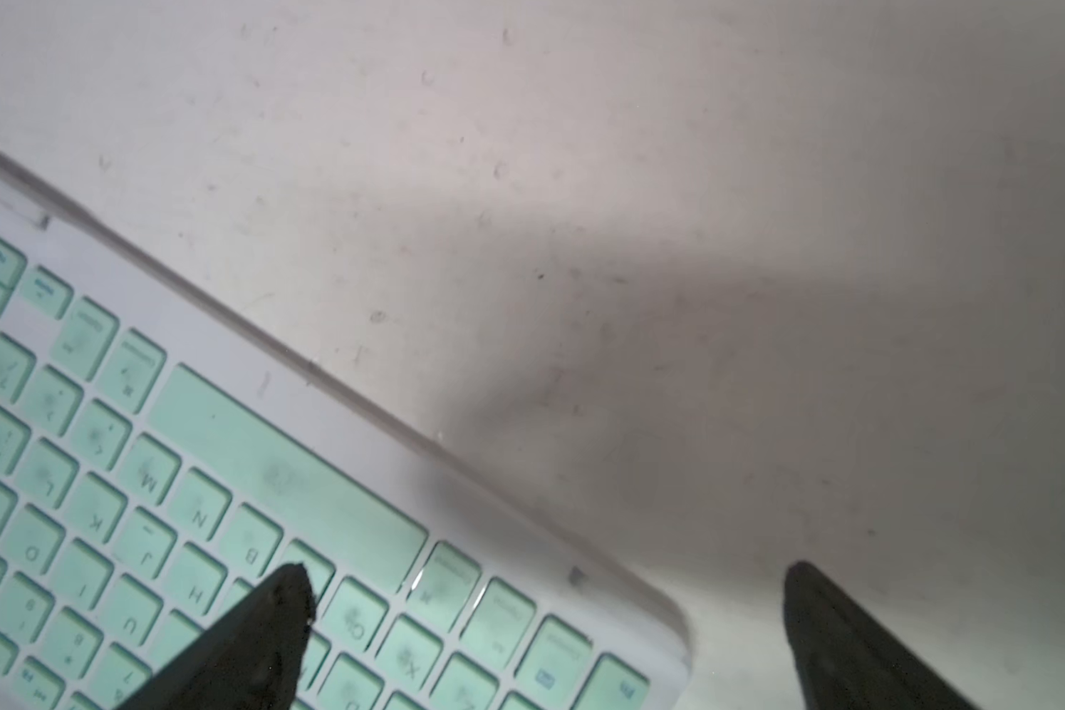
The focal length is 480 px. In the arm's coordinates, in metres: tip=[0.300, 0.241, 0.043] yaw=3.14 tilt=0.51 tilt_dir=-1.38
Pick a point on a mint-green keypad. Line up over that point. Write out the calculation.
Mint-green keypad: at (4, 362)
Going straight down, the gripper lands at: (562, 523)
Gap right in the picture ≈ -0.161 m
Gap up in the picture ≈ 0.039 m
Picture right, in the arm's axes = (cos(yaw), sin(yaw)) = (cos(3.14), sin(3.14)) = (-1.000, 0.002)
Picture up, in the arm's axes = (-sin(yaw), cos(yaw)) = (-0.002, -1.000)
Move = gap right * picture right + gap up * picture up = -0.161 * (-1.000, 0.002) + 0.039 * (-0.002, -1.000) = (0.161, -0.039) m
New position = tip + move = (0.300, 0.241) + (0.161, -0.039) = (0.461, 0.202) m
Length of the move = sqrt(0.161^2 + (-0.039)^2) = 0.166 m
Lined up before the move (within 0.02 m)? 0.166 >= 0.02, so no
